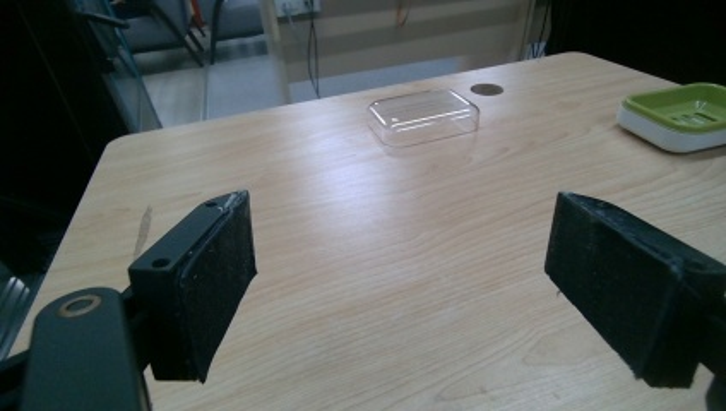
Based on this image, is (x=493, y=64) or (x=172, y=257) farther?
(x=493, y=64)

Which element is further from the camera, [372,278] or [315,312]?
[372,278]

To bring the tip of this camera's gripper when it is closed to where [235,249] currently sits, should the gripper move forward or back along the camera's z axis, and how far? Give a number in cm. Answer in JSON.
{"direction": "back", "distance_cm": 2.3}

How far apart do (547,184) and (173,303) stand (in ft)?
1.232

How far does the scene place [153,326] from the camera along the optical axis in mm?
67

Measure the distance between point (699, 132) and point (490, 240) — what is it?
26.5 cm

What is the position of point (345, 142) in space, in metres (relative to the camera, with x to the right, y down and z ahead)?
(-0.023, -0.079, 0.470)

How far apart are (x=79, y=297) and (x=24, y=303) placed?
155.7cm

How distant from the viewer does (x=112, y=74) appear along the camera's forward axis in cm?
134.3

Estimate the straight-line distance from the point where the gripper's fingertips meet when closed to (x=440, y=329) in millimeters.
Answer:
168

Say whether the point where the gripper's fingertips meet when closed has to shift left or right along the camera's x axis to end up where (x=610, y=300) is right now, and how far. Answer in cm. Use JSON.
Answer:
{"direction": "right", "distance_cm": 4.4}

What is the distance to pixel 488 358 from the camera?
233mm

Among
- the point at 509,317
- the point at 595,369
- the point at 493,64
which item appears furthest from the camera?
the point at 493,64

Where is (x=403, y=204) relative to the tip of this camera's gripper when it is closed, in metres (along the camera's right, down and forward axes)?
(0.029, -0.003, 0.250)

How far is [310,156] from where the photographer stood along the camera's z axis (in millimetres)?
449

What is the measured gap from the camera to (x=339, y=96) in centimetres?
58.7

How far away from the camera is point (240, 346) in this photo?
253 millimetres

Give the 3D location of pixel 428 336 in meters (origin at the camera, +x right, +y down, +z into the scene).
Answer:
(0.044, 0.088, 0.249)

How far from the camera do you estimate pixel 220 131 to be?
52.7 cm

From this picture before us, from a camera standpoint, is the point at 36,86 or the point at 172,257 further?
the point at 36,86

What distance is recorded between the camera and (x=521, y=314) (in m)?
0.256

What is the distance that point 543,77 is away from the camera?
583 mm

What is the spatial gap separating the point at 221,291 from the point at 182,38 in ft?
10.648

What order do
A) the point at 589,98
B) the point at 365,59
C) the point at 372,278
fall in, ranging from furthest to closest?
the point at 365,59
the point at 589,98
the point at 372,278

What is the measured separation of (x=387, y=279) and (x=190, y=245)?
0.755 feet

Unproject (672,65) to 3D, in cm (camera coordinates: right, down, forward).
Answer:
(83.2, -37.7, 99.4)

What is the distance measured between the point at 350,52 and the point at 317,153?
1.198 meters
